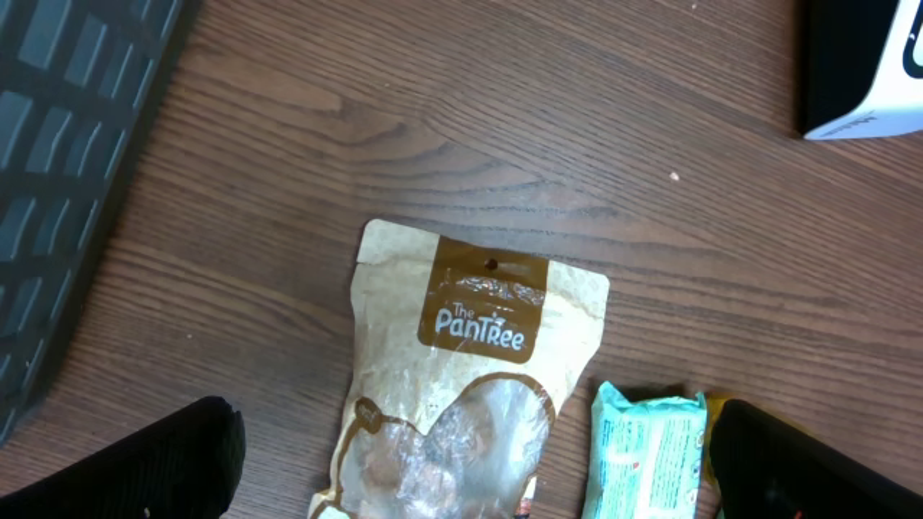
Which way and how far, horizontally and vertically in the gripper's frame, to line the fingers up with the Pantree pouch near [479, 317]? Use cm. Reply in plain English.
To center the Pantree pouch near [479, 317] on the tool axis, the gripper moves 1.0 cm to the right and 7.6 cm down.
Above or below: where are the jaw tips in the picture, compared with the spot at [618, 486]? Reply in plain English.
The jaw tips appear above the spot at [618, 486] in the picture.
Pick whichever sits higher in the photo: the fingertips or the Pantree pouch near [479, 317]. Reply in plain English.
In the photo, the Pantree pouch near [479, 317] appears higher than the fingertips.
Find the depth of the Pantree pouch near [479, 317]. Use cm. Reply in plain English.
The Pantree pouch near [479, 317] lies at roughly 27.0 cm from the camera.
